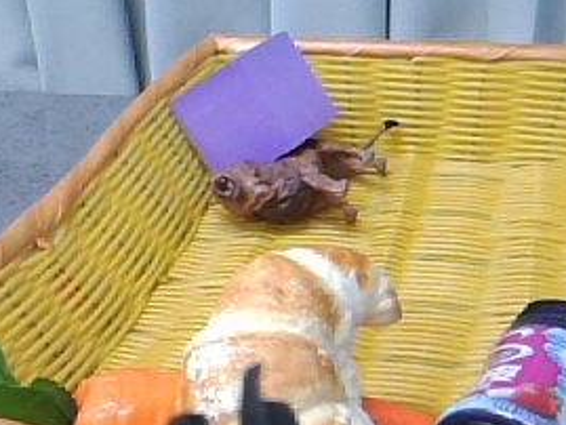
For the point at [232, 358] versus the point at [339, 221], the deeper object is the point at [339, 221].
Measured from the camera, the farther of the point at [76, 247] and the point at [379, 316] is the point at [76, 247].
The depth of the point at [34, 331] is 433 millimetres.
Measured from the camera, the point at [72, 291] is 467 millimetres away.
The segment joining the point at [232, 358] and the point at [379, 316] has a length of 67 millimetres.
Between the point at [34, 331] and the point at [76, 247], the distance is 60 millimetres.
